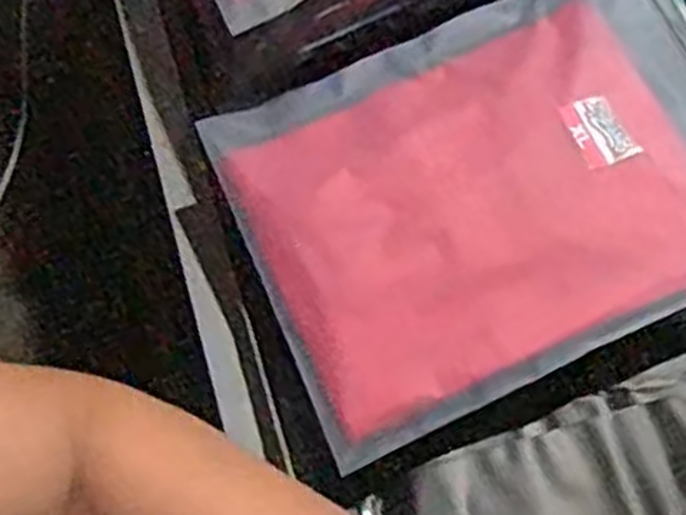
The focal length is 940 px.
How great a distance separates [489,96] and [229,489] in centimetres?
33.2

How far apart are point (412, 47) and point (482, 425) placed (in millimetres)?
270

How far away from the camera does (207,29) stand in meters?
0.616

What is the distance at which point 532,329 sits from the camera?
57.9cm

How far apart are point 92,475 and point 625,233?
1.171ft

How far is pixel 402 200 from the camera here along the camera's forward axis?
1.991 feet

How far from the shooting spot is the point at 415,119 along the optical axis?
62.9 cm

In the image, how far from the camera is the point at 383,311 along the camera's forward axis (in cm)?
58.7

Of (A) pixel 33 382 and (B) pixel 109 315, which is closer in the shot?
(A) pixel 33 382

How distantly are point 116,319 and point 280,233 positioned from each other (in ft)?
0.632

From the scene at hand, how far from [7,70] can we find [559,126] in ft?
1.129

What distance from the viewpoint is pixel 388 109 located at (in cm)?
63.7

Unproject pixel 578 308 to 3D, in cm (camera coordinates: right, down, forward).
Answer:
(14.6, 3.1, 58.2)

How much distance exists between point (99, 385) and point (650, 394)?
0.363 metres

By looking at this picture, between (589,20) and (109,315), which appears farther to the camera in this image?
(109,315)

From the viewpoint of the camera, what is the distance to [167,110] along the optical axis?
0.653 meters

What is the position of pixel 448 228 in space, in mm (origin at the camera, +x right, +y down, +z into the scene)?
(67, -19, 602)

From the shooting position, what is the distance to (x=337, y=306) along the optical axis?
23.21 inches

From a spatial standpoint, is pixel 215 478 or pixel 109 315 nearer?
pixel 215 478

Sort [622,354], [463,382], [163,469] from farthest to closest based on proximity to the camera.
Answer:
[622,354]
[463,382]
[163,469]

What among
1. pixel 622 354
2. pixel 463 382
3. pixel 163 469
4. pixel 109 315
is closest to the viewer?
pixel 163 469

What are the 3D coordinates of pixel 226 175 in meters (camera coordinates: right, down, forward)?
(-0.075, -0.053, 0.615)

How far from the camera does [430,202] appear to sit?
0.607 metres
